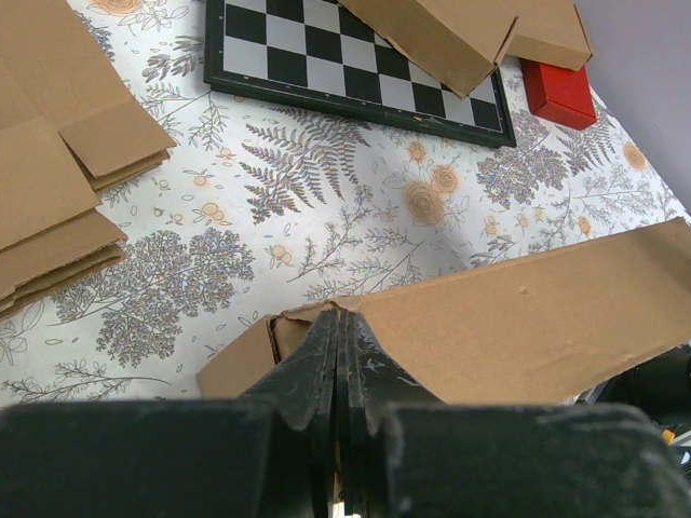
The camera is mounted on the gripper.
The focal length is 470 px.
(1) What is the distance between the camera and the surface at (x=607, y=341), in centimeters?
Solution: 19.3 centimeters
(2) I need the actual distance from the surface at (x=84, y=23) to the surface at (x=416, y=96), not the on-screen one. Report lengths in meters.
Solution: 0.285 meters
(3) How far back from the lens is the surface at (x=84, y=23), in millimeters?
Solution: 358 millimeters
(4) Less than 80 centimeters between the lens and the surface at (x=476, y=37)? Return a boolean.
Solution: True
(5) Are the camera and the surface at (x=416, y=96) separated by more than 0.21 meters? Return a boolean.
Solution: True
